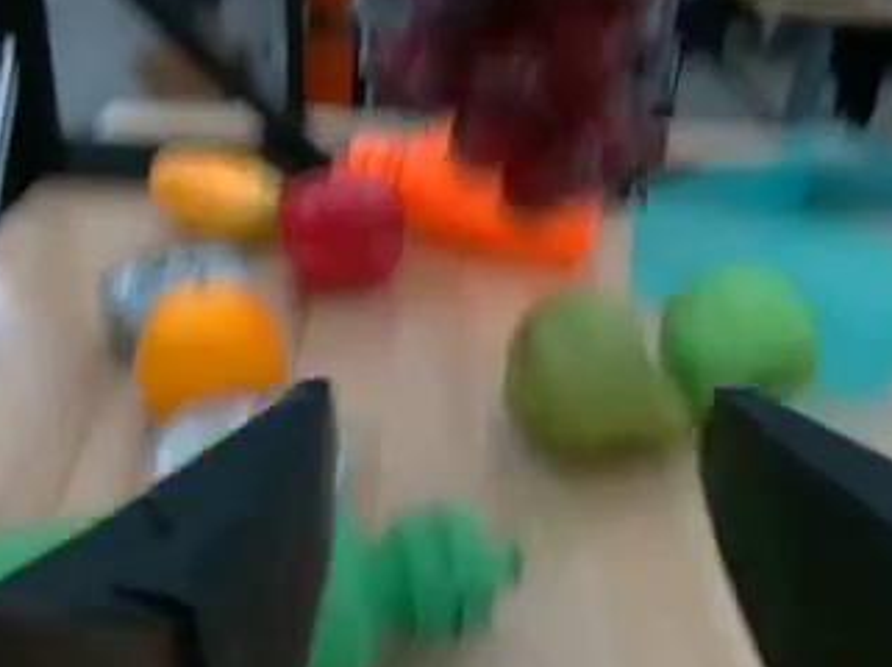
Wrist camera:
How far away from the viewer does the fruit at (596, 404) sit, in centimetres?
39.2
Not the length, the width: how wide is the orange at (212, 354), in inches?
2.7
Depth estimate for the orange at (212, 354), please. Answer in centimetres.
40.8
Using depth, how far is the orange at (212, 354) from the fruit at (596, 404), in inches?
6.8
